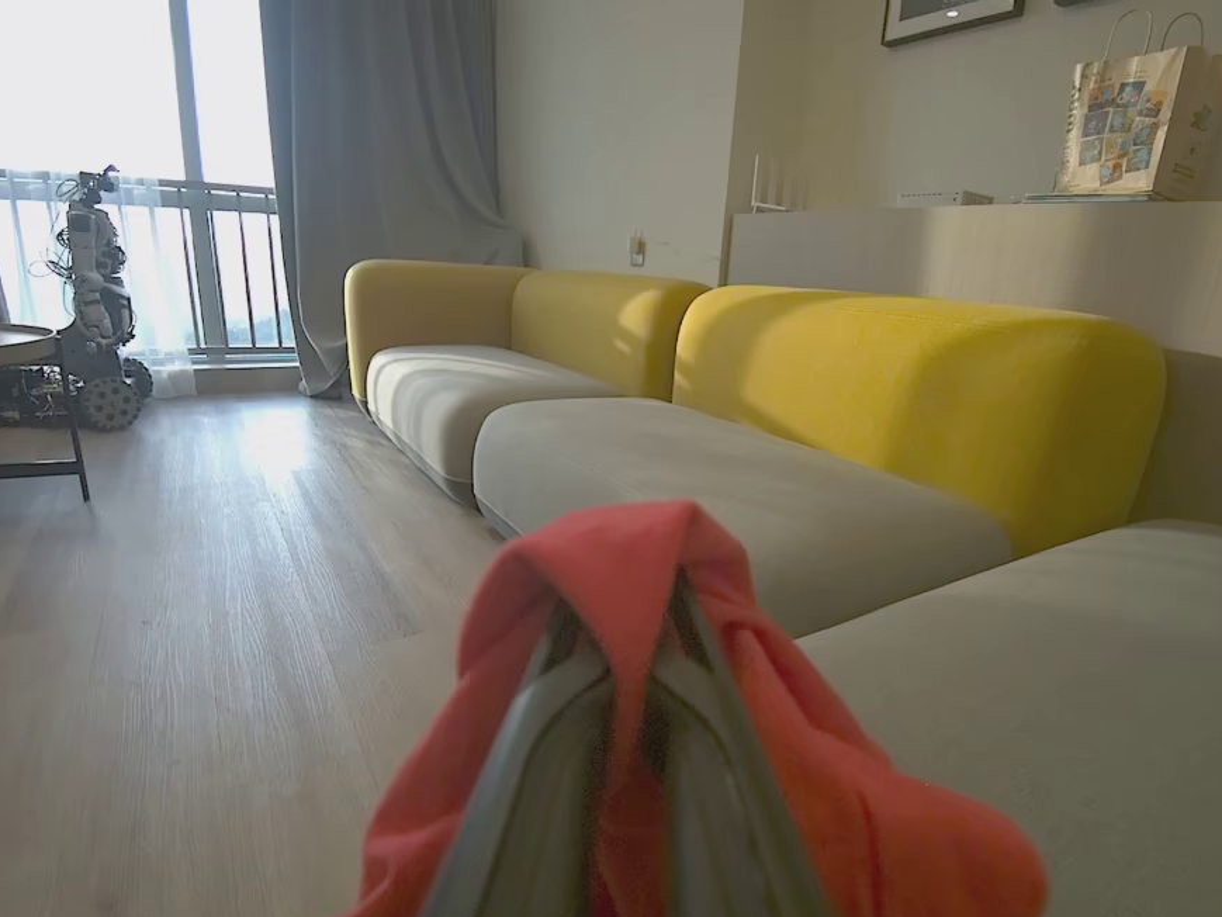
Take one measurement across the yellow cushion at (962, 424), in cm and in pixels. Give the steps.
Real size ~ 110.3 cm
Opposite edges: (674, 391), (1150, 446)
Size in pixels = sqrt((1150 - 674)**2 + (446 - 391)**2) = 479 px
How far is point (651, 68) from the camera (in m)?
2.437
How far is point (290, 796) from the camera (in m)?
0.903
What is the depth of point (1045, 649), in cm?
64.7
